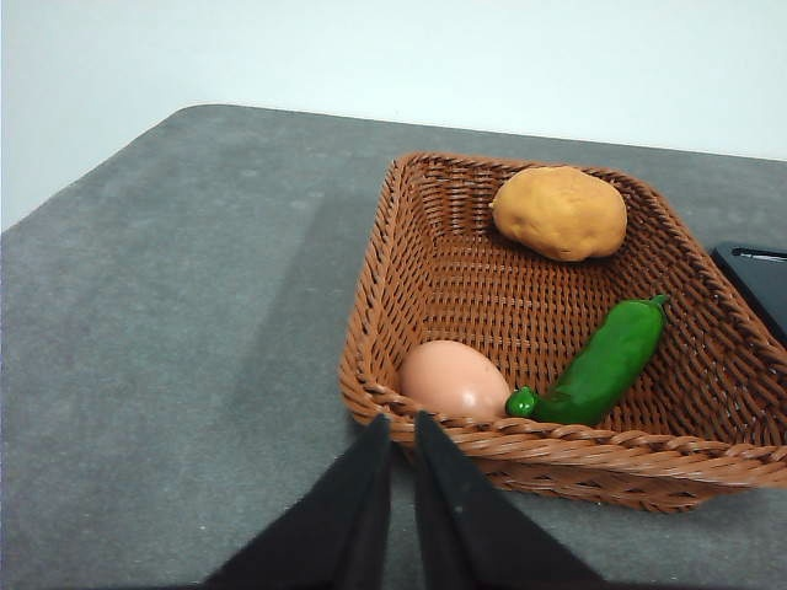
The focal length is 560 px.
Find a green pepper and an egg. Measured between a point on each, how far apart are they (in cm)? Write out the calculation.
Green pepper: pixel (604, 361), depth ≈ 27.3 cm
Egg: pixel (453, 379), depth ≈ 24.1 cm
Gap in the image plane ≈ 7.7 cm
Depth gap = 27.3 - 24.1 = 3.2 cm
Distance = sqrt(gap in the image plane^2 + depth gap^2) = sqrt(7.7^2 + 3.2^2) = 8.3 cm
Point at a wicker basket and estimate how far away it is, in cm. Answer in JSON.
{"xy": [424, 266], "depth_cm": 37.7}
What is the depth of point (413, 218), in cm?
39.5
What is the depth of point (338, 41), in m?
0.66
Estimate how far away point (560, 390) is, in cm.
25.5
